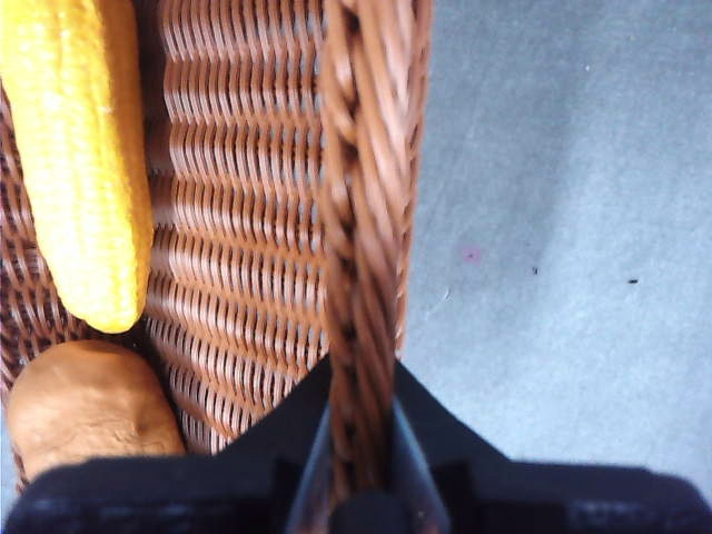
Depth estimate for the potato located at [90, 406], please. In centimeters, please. 20.3 centimeters
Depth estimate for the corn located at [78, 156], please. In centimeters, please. 18.3 centimeters
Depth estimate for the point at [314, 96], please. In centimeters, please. 16.4 centimeters
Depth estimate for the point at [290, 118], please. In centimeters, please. 17.0 centimeters
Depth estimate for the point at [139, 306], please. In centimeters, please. 21.2 centimeters
